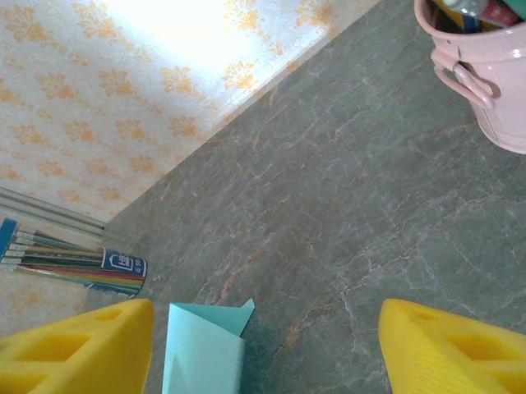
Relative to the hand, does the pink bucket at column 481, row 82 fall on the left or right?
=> right
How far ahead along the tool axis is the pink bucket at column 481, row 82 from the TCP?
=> approximately 106 mm
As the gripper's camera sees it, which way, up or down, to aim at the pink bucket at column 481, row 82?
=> up
